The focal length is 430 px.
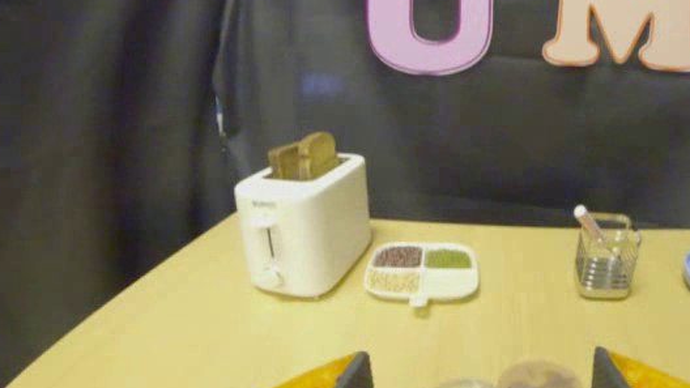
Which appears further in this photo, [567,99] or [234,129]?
[234,129]

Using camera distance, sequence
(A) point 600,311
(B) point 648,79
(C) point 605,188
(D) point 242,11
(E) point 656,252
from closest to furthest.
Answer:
1. (A) point 600,311
2. (E) point 656,252
3. (B) point 648,79
4. (C) point 605,188
5. (D) point 242,11

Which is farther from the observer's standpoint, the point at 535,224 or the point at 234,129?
the point at 234,129

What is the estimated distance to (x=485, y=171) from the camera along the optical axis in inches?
31.56

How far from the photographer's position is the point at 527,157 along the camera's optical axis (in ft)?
2.51

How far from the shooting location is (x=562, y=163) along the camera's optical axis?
2.450 ft

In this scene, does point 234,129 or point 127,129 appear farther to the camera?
point 234,129

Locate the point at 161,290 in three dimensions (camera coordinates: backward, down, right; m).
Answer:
(-0.572, 0.153, -0.279)

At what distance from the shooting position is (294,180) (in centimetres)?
55.3

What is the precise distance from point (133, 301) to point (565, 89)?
83.1 cm

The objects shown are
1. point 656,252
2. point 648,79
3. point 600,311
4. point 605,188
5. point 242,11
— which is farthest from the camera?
point 242,11

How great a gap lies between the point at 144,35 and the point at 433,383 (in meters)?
0.83

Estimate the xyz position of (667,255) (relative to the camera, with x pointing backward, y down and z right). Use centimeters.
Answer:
(-52.2, 11.5, 49.0)

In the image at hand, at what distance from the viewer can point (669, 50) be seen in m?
0.60

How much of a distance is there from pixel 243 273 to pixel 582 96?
26.85 inches

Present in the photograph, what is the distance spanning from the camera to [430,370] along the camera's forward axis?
39.8 centimetres

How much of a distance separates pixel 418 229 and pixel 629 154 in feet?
1.48

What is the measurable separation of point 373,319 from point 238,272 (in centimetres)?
22.6

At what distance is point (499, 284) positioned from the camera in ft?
1.71

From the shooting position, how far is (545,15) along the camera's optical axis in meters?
0.66

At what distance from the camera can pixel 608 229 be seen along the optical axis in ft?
1.55

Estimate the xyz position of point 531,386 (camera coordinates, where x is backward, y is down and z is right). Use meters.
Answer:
(-0.348, 0.217, 0.165)

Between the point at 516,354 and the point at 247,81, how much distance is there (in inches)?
30.81
